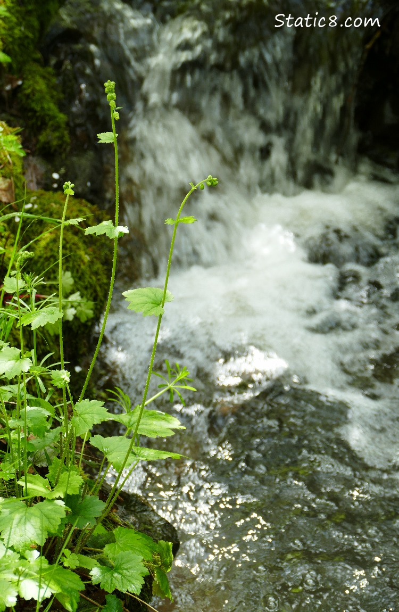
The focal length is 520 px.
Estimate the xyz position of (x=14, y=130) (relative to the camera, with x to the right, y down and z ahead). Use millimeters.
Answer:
(-1313, -1245, 3680)

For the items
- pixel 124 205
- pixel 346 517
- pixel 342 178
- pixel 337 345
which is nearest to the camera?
pixel 346 517

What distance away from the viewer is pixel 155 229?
4.59 metres

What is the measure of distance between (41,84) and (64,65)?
1.28ft

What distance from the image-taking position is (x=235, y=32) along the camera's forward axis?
542 cm

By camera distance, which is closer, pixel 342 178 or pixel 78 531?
pixel 78 531

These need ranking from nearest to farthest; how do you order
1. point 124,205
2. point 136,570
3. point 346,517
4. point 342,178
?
point 136,570 < point 346,517 < point 124,205 < point 342,178

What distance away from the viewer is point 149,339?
372 cm

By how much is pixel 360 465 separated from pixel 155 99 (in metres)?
3.92

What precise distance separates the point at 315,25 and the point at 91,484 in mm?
5720

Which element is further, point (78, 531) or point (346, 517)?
point (346, 517)

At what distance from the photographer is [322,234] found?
5.22 meters

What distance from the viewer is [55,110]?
4.22 metres

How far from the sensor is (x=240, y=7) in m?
5.44

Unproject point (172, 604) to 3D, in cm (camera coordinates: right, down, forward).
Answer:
(-11, 119, 207)

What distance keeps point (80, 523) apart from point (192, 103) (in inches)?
187

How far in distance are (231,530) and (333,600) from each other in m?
0.53

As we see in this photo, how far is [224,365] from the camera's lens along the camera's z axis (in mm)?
3523

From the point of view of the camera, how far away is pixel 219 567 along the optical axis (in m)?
2.24

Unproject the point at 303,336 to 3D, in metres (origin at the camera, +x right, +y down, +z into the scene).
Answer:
(0.78, 0.22, 3.89)

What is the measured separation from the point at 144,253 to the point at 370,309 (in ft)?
6.43

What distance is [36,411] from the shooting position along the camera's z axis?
1556 millimetres

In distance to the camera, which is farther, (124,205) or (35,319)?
(124,205)
